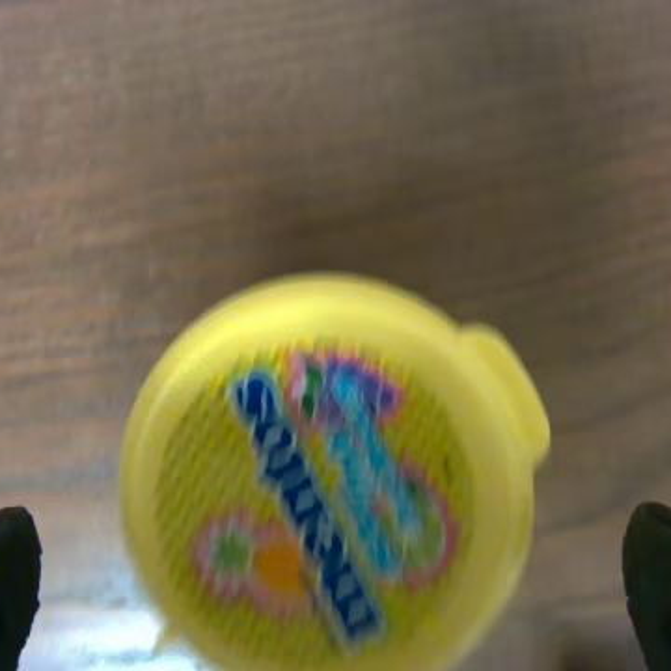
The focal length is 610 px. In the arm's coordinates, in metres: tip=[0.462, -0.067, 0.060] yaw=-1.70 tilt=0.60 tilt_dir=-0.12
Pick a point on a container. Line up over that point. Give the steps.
Container: pixel (334, 453)
Where the gripper would land: (321, 554)
Error right in the picture ≈ 0.002 m
Error up in the picture ≈ 0.016 m
Picture right, in the arm's axes = (cos(yaw), sin(yaw)) = (cos(-1.70), sin(-1.70)) = (-0.129, -0.992)
Picture up, in the arm's axes = (-sin(yaw), cos(yaw)) = (0.992, -0.129)
Move = error right × picture right + error up × picture up = 0.002 × (-0.129, -0.992) + 0.016 × (0.992, -0.129) = (0.016, -0.004) m
New position = tip + move = (0.462, -0.067) + (0.016, -0.004) = (0.478, -0.071) m
Distance to move = √(0.016² + (-0.004)²) = 0.016 m
Lined up before moving (within 0.02 m)? 0.016 < 0.02, so yes
